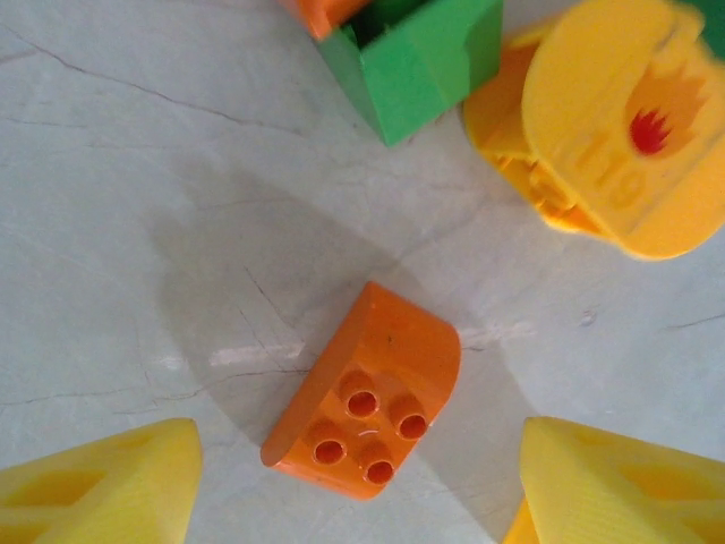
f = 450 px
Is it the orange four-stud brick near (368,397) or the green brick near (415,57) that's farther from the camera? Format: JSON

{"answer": "orange four-stud brick"}

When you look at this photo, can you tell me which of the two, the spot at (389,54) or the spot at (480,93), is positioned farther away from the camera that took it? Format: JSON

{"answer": "spot at (480,93)"}

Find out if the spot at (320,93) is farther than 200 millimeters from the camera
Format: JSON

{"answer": false}

